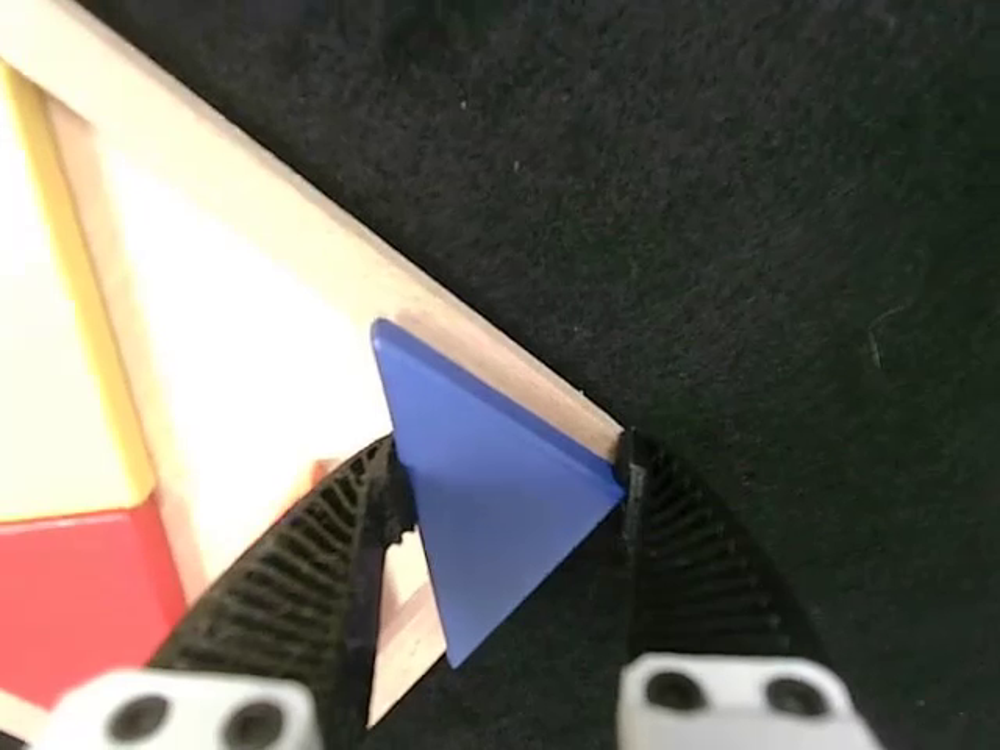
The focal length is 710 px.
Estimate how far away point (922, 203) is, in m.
0.123
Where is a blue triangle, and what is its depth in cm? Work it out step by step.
Pixel: (508, 492)
Edges: (414, 493), (587, 451)
Size in the image = sqrt((587 - 414)**2 + (493 - 451)**2) = 178 px
True size ~ 3.1 cm
Depth = focal length * true size / size in the image = 710 * 3.1 / 178 = 12.4 cm
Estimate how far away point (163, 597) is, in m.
0.141
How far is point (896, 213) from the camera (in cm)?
12.4
